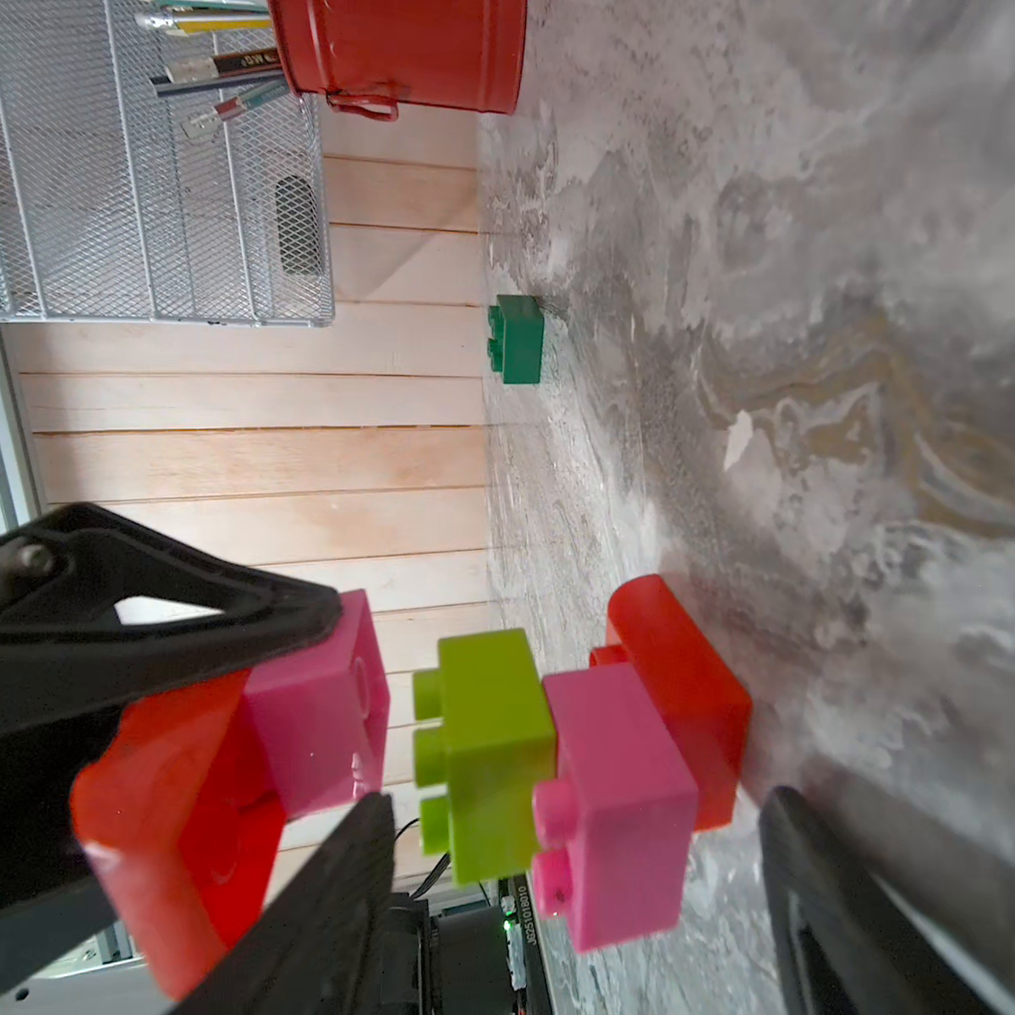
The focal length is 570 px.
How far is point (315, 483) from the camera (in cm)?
59.9
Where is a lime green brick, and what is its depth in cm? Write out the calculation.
Pixel: (492, 763)
Edge pixels: (415, 766), (555, 747)
Span in pixels = sqrt((555 - 415)^2 + (766 - 747)^2) = 141 px
Physical span: about 2.4 cm
Depth = focal length * physical span / span in pixels = 570 * 2.4 / 141 = 9.7 cm
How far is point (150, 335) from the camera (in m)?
0.52
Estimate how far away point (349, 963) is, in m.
0.08
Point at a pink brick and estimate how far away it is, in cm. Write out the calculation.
Pixel: (617, 809)
Edge pixels: (533, 806), (696, 811)
Span in pixels = sqrt((696 - 533)^2 + (811 - 806)^2) = 163 px
Physical span: about 2.6 cm
Depth = focal length * physical span / span in pixels = 570 * 2.6 / 163 = 9.1 cm
